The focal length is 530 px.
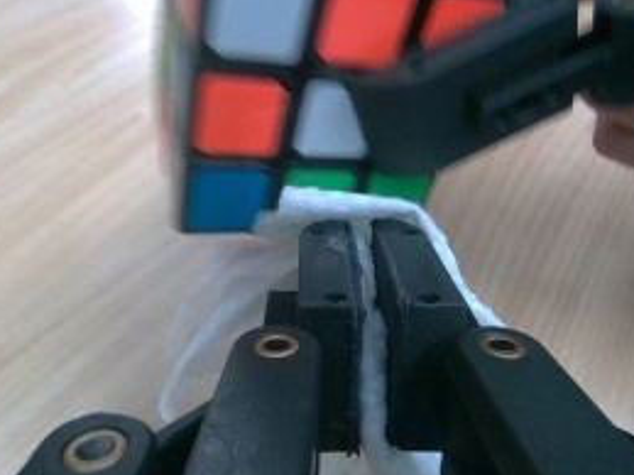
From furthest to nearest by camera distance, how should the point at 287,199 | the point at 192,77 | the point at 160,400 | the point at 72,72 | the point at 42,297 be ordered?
the point at 72,72, the point at 42,297, the point at 160,400, the point at 287,199, the point at 192,77

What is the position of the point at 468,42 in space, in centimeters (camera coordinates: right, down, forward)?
(2.6, -3.3, 9.1)

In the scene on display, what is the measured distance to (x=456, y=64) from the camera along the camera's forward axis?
89 mm

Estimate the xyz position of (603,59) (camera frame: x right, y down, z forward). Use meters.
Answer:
(0.050, -0.031, 0.093)

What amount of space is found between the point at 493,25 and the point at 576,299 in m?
0.180

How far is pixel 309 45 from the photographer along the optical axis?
0.088 meters

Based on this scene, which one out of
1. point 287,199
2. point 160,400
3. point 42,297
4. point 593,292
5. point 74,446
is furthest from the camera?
point 593,292

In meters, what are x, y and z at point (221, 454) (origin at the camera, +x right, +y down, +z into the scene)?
(-0.010, 0.022, 0.053)

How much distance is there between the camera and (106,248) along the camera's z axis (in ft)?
0.727

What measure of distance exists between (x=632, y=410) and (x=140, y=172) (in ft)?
0.763

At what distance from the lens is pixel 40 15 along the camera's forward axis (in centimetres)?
31.9

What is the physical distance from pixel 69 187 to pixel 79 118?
4.8cm

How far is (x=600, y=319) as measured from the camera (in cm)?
23.2

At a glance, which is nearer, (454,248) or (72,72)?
(454,248)

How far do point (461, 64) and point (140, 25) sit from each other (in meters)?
0.288

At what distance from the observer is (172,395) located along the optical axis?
0.599 feet

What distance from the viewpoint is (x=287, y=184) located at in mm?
107

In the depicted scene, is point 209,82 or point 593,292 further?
point 593,292

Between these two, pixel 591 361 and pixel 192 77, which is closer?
pixel 192 77

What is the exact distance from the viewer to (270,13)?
8.2 centimetres

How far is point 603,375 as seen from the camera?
0.703 feet

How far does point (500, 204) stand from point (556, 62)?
7.13 inches

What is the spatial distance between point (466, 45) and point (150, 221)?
0.175m
